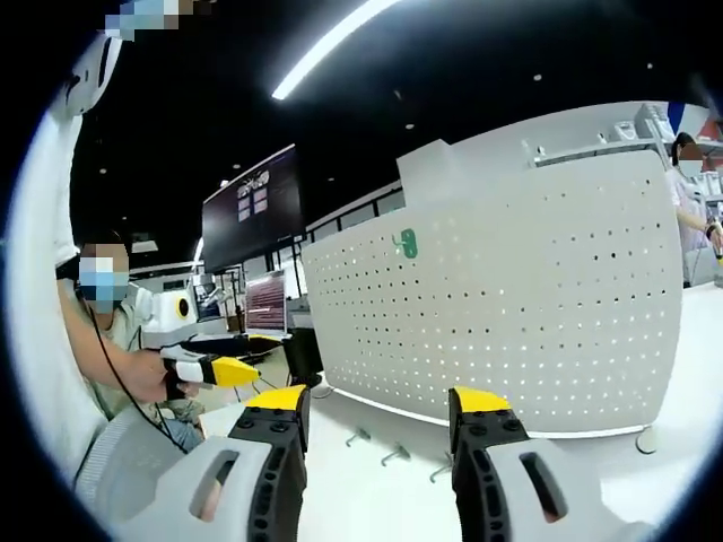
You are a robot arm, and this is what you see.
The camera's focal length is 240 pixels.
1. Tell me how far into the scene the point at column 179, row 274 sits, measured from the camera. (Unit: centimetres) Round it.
approximately 445 centimetres
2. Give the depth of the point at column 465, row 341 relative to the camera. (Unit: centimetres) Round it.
approximately 31 centimetres
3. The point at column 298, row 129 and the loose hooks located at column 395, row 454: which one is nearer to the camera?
the loose hooks located at column 395, row 454
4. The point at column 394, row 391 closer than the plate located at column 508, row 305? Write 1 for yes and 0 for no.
0
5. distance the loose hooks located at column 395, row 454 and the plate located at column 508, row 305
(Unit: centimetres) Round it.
approximately 27 centimetres
